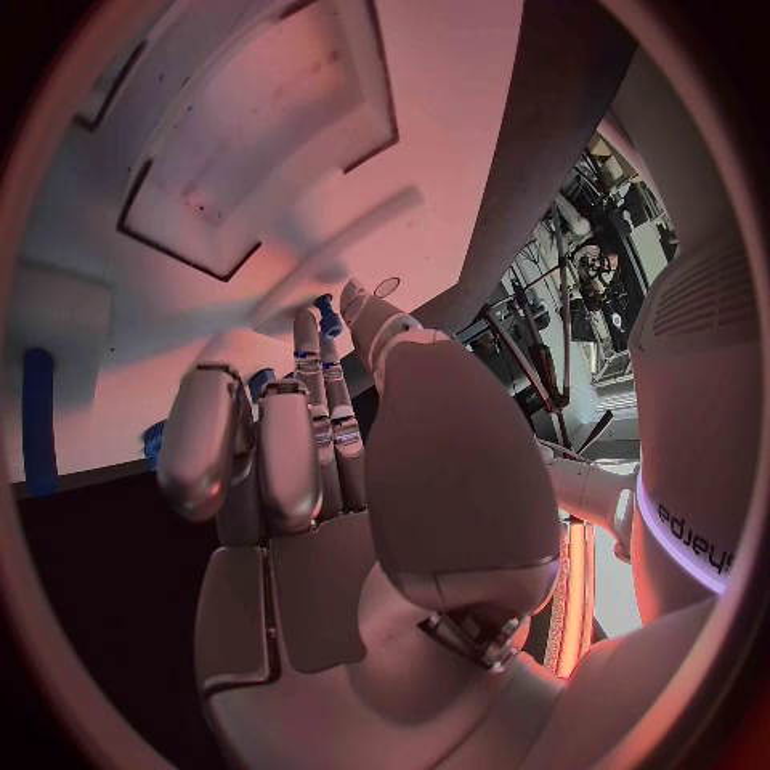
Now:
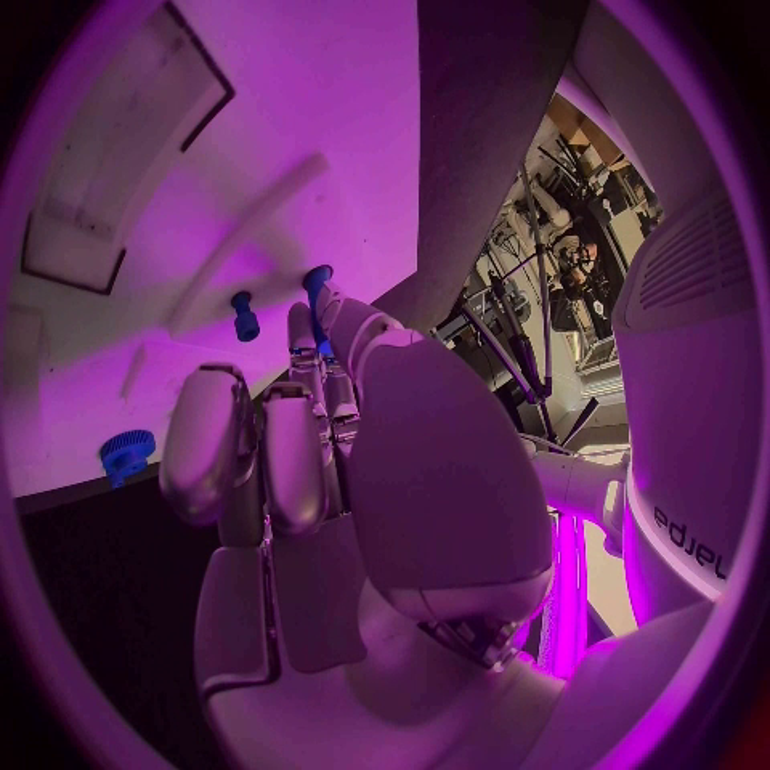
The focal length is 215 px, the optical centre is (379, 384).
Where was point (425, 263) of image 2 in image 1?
[464, 276]
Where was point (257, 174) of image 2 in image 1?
[366, 196]
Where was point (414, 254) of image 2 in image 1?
[459, 269]
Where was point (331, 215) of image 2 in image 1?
[410, 237]
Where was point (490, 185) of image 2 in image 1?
[528, 212]
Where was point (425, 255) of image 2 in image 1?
[465, 270]
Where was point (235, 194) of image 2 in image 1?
[344, 210]
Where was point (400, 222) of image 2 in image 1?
[455, 243]
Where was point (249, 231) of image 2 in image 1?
[349, 244]
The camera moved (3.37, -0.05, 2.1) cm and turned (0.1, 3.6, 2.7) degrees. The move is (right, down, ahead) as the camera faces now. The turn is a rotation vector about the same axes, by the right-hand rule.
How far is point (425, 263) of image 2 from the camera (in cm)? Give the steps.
Match in image 1: (464, 276)
Lens distortion: too large to triangulate
Depth by eye: about 23.4 cm
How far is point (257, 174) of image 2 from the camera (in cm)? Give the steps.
Match in image 1: (366, 196)
Lens distortion: too large to triangulate
Depth by eye: about 6.1 cm
